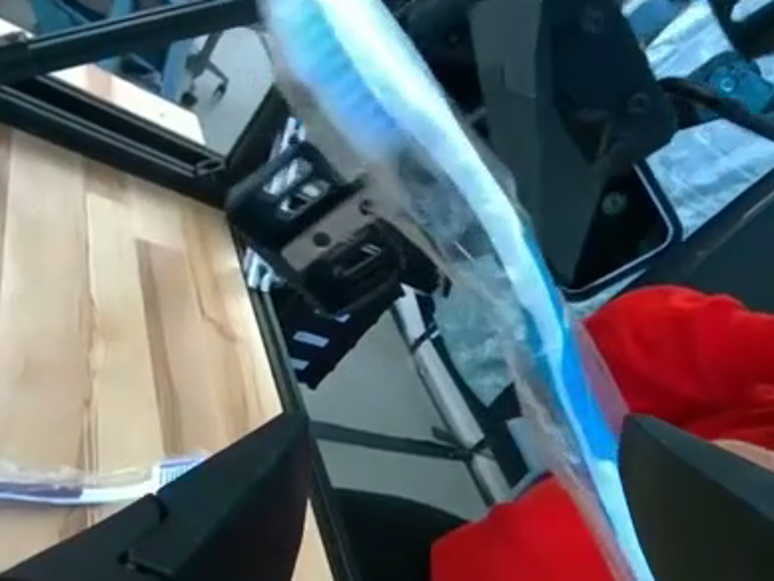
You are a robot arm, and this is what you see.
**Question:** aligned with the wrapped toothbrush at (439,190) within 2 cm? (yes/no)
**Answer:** No.

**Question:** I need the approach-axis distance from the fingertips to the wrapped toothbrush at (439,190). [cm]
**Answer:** Around 2.0 cm.

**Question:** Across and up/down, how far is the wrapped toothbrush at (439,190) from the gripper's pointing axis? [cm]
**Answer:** Left: 0.4 cm, up: 4.0 cm.

